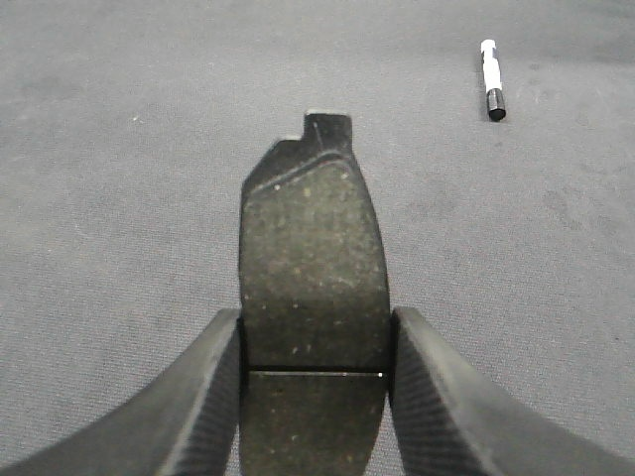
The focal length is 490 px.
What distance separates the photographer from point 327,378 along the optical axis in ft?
0.373

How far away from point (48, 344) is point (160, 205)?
14.5 centimetres

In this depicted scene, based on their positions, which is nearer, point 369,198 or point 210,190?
point 369,198

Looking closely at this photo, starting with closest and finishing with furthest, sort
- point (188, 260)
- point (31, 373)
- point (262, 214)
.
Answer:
point (262, 214) < point (31, 373) < point (188, 260)

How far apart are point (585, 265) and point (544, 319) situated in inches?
2.67

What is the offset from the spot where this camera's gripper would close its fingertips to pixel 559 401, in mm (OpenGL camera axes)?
(160, -89, -210)

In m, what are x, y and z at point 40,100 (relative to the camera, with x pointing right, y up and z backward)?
(-0.310, 0.136, -0.551)

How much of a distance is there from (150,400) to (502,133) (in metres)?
0.489

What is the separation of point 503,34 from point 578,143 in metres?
0.212

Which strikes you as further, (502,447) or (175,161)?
(175,161)

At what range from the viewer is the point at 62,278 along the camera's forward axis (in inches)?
15.70

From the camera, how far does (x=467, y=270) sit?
39.7cm

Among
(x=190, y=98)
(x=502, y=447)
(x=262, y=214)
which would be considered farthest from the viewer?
(x=190, y=98)

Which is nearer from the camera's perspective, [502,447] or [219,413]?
[502,447]

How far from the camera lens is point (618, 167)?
467mm

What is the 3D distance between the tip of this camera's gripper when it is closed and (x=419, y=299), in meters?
0.273

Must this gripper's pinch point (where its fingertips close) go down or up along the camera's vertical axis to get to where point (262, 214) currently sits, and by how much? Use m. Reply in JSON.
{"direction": "up", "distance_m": 0.032}

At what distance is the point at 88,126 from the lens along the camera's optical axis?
1.707 ft

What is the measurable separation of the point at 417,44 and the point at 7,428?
566 millimetres

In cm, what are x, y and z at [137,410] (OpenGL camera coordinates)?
(-2.7, -2.8, -7.5)

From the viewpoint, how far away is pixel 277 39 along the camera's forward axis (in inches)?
24.79

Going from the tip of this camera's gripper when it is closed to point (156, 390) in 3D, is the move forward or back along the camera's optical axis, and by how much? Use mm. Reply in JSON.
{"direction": "back", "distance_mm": 39}

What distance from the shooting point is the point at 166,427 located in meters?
0.070

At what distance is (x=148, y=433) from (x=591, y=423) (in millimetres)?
338

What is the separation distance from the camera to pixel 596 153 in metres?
0.481

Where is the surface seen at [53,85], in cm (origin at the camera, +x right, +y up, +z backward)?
(-30.6, 15.8, -56.9)

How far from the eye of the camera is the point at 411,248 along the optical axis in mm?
411
